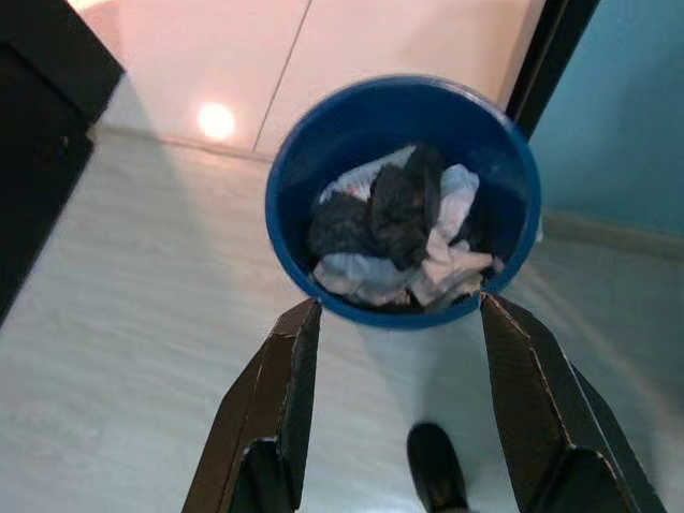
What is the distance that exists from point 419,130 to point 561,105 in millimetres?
188

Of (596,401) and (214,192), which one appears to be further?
(214,192)

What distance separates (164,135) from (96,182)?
168 millimetres

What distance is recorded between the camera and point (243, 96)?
927mm

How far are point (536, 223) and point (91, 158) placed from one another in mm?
877

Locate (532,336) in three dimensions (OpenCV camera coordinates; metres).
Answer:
(0.036, 0.015, 0.084)

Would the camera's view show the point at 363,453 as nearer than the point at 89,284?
Yes

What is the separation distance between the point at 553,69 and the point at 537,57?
0.023 meters

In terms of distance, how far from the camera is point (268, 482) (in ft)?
0.229

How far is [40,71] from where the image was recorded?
79.9 cm

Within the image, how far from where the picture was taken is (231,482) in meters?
0.063

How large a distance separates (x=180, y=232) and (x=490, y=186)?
0.561 meters

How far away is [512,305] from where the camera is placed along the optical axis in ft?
0.327

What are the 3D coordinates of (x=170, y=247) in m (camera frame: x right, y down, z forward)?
(-0.320, -0.017, 0.825)

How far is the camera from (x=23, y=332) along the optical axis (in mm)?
805

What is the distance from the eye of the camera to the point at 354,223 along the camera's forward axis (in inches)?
23.00

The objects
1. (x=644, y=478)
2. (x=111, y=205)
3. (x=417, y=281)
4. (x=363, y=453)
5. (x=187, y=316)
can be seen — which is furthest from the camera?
(x=111, y=205)

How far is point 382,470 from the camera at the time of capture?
2.116ft

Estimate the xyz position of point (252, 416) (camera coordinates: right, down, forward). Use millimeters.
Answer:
(-15, 26, 72)

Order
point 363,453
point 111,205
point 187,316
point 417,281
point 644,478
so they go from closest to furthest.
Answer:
1. point 644,478
2. point 417,281
3. point 363,453
4. point 187,316
5. point 111,205

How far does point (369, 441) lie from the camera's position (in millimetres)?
660

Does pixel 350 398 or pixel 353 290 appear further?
pixel 350 398
